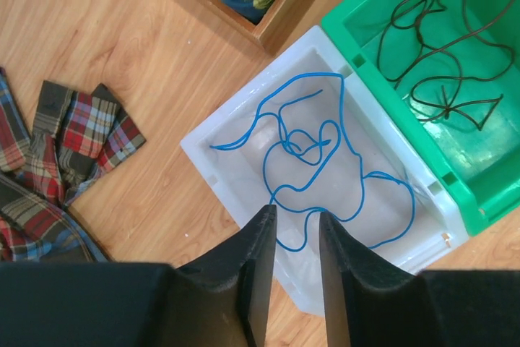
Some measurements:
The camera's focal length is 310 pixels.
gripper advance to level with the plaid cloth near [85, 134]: 0.14 metres
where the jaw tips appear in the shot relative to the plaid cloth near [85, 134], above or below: below
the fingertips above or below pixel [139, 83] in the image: below
